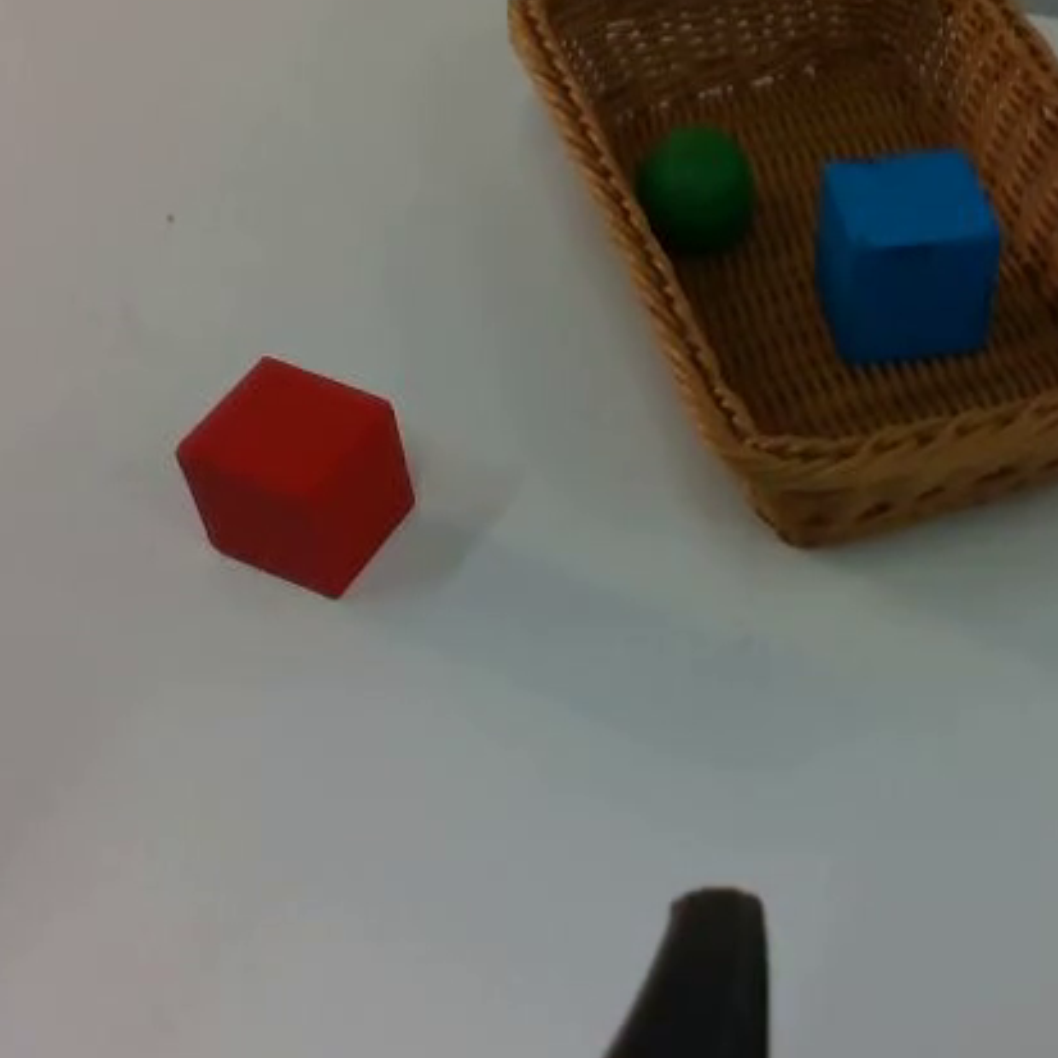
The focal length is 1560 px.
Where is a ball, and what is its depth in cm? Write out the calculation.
Pixel: (698, 185)
Edge pixels: (671, 134), (728, 248)
Size in pixels = sqrt((728 - 671)^2 + (248 - 134)^2) = 127 px
Physical size: about 4.6 cm
Depth = focal length * physical size / size in pixels = 1560 * 4.6 / 127 = 56.5 cm
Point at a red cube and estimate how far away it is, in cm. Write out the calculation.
Pixel: (293, 470)
Edge pixels: (192, 431), (406, 518)
Size in pixels = sqrt((406 - 192)^2 + (518 - 431)^2) = 231 px
Physical size: about 7.3 cm
Depth = focal length * physical size / size in pixels = 1560 * 7.3 / 231 = 49.3 cm
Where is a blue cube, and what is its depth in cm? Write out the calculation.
Pixel: (905, 252)
Edge pixels: (897, 155), (920, 359)
Size in pixels = sqrt((920 - 897)^2 + (359 - 155)^2) = 205 px
Physical size: about 6.9 cm
Depth = focal length * physical size / size in pixels = 1560 * 6.9 / 205 = 52.5 cm
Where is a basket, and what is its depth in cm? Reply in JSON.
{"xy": [918, 470], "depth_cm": 45.6}
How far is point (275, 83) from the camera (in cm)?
68.3
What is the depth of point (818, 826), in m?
0.448
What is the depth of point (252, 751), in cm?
46.5
